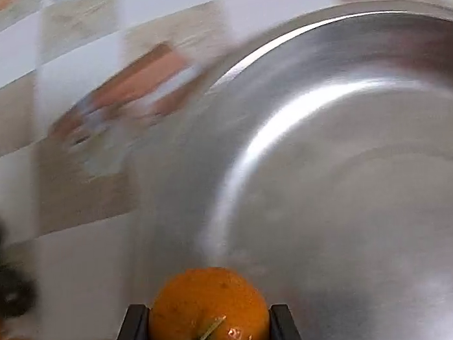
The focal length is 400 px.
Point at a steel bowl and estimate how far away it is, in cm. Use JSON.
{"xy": [398, 170], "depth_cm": 16.4}
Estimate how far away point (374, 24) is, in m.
0.156
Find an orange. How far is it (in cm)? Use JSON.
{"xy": [207, 317], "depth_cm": 10.4}
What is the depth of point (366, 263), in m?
0.160
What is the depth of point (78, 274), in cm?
19.9
